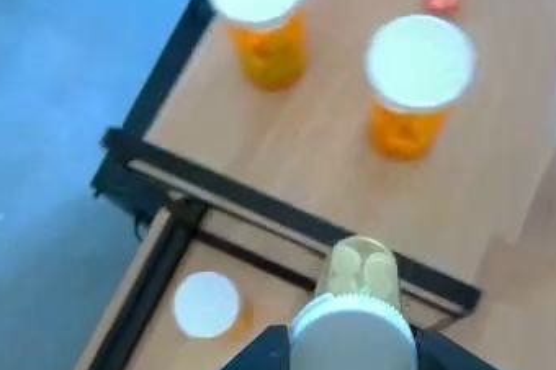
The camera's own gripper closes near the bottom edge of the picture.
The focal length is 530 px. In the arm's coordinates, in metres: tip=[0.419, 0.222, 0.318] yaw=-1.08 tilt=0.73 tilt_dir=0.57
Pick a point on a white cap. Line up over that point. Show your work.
White cap: at (355, 356)
Going straight down, the gripper lands at: (358, 356)
Offset right in the picture ≈ 0.000 m
Offset up in the picture ≈ -0.002 m
Picture right, in the arm's axes = (cos(yaw), sin(yaw)) = (cos(-1.08), sin(-1.08)) = (0.471, -0.882)
Picture up, in the arm's axes = (-sin(yaw), cos(yaw)) = (0.882, 0.471)
Move = offset right * picture right + offset up * picture up = 0.000 * (0.471, -0.882) + (-0.002) * (0.882, 0.471) = (-0.002, -0.001) m
Goal = tip + move = (0.419, 0.222) + (-0.002, -0.001) = (0.417, 0.221) m
Distance to move = sqrt((-0.002)^2 + (-0.001)^2) = 0.002 m
Lined up before moving (within 0.02 m)? 0.002 < 0.02, so yes
